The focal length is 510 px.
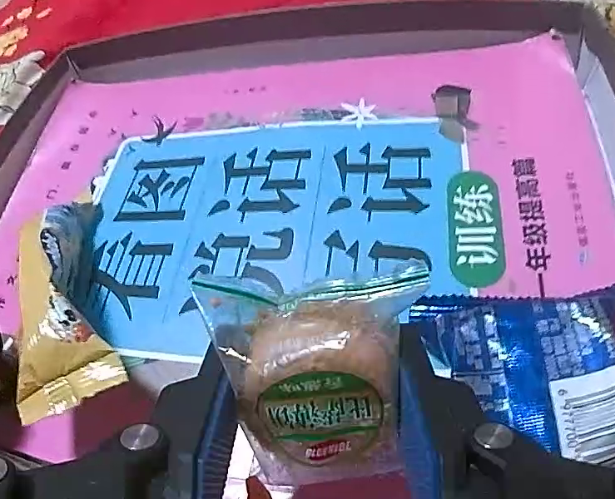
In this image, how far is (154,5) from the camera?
1.128 feet

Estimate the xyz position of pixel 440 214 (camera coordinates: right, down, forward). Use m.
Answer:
(0.049, -0.013, 0.182)

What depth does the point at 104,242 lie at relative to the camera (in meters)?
0.211

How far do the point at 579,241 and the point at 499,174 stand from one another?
0.042 metres

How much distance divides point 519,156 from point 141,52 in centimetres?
21.3

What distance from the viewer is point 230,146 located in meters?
0.228

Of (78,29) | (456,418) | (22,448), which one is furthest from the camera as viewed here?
(78,29)

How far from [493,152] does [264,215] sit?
9.5 centimetres

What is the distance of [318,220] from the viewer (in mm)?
192

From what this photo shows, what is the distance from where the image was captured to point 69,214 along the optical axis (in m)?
0.201

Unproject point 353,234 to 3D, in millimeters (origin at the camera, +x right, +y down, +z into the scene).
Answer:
(17, -5, 185)

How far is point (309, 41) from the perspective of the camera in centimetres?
24.9

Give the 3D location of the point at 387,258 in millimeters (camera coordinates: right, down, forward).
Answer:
(28, 3, 176)

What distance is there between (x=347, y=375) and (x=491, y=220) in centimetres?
10.4

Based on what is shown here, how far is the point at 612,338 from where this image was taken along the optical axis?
116 mm

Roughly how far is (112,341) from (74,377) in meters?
0.037

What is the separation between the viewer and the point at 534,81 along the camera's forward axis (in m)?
0.204

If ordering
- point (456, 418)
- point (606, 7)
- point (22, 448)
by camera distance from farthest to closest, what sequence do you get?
1. point (606, 7)
2. point (22, 448)
3. point (456, 418)

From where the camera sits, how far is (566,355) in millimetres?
118

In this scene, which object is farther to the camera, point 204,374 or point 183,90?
point 183,90

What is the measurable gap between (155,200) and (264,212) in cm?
5.4

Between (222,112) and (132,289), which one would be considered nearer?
(132,289)

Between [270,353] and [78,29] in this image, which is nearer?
[270,353]
